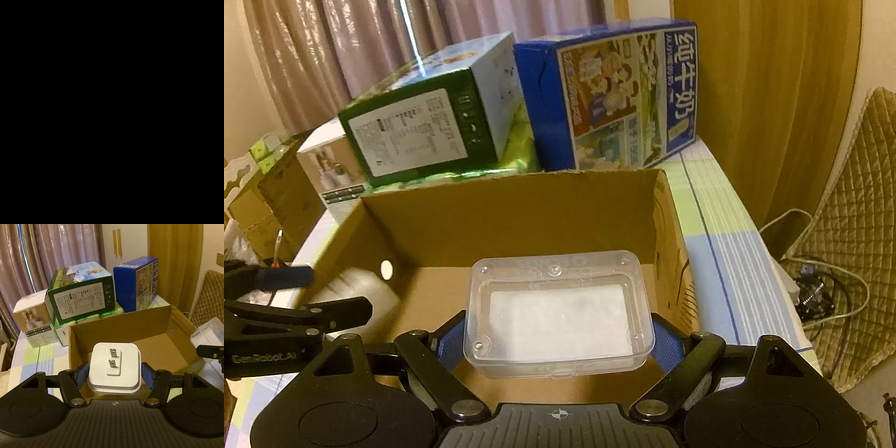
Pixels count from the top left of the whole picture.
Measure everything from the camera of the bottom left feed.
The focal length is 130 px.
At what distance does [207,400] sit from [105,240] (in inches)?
38.54

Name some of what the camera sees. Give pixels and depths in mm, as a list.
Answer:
- white plug adapter [114, 371]: 136 mm
- cardboard box [119, 324]: 412 mm

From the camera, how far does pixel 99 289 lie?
401 millimetres

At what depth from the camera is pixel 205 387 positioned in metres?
0.066

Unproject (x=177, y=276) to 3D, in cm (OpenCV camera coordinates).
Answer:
(38.5, -35.3, 63.9)

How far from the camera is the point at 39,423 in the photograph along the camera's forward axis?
0.135ft

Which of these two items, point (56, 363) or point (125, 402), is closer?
point (125, 402)

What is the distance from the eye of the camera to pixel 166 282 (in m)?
0.666

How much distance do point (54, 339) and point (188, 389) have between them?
0.520 meters

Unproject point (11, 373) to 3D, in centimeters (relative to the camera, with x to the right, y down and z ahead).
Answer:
(-42.2, 15.4, 40.4)

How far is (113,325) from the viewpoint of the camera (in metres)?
0.408

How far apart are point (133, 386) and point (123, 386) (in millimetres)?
11

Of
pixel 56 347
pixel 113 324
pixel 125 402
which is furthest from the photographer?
pixel 56 347

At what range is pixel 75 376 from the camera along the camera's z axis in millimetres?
105

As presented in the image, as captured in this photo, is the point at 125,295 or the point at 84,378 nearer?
the point at 84,378

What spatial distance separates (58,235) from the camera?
69.7 centimetres

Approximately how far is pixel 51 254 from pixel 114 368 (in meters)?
1.053

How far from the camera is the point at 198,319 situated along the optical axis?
82.5 cm
